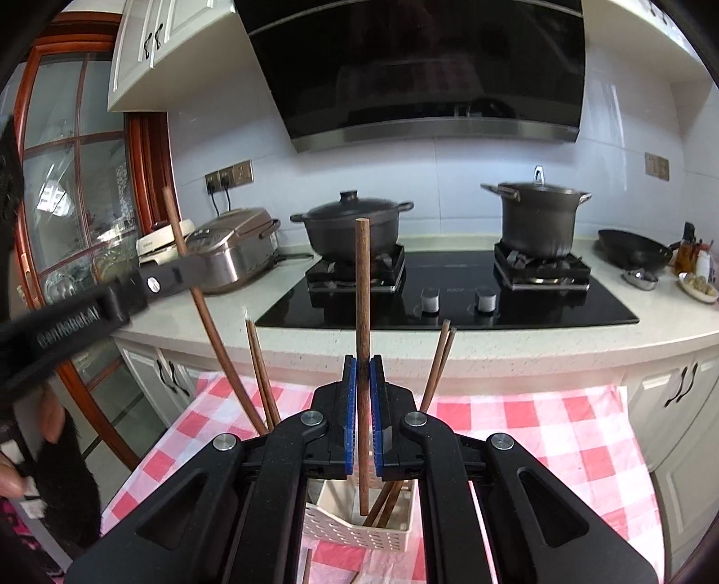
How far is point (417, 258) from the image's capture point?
792 millimetres

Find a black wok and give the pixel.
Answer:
(634,249)

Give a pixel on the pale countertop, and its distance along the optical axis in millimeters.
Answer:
(494, 348), 379 millimeters

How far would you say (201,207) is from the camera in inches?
41.93

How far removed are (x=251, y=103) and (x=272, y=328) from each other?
2.930 feet

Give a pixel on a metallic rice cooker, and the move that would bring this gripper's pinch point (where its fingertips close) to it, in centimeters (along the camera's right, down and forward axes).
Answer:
[234, 249], offset (-35.8, -16.9, 58.7)

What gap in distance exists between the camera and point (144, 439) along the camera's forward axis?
1.042 m

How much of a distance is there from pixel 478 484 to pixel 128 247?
164.7cm

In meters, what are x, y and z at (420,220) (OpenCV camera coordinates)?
(0.197, -0.256, 0.890)

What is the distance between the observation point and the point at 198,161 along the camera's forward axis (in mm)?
967

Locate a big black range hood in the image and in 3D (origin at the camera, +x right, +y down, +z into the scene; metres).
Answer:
(427, 68), at (0.169, -0.585, 0.514)

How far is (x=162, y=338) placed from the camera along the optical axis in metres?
0.559

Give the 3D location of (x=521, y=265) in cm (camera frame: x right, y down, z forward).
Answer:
(34.3, -6.8, 52.1)

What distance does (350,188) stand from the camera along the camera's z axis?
896mm

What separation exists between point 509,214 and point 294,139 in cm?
65.9

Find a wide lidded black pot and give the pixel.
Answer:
(349, 223)

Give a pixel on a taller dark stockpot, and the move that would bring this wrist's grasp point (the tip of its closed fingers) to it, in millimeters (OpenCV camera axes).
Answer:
(537,216), offset (365, -204, 346)

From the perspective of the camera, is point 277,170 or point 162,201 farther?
point 162,201

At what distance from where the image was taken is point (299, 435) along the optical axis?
0.071m

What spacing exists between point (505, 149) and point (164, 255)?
1194mm

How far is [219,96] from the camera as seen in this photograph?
0.816m

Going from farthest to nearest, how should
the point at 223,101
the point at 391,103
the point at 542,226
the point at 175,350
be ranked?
the point at 223,101, the point at 391,103, the point at 175,350, the point at 542,226

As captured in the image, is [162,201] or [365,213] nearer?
[365,213]
